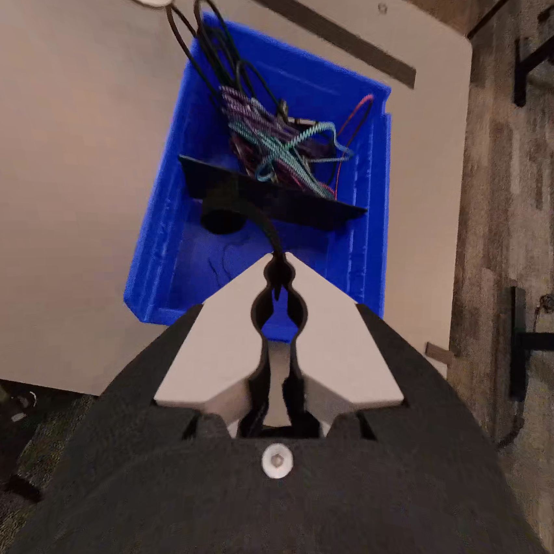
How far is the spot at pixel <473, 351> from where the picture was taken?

It's about 124.6 centimetres away.

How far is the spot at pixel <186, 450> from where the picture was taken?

It's about 5.1 centimetres away.

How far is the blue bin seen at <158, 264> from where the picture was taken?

It's about 23.9 centimetres away.

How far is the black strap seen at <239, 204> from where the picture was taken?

It's about 14.5 centimetres away.

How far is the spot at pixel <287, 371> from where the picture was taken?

It's about 30.8 centimetres away.

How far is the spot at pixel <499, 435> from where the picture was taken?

It's about 120.2 centimetres away.

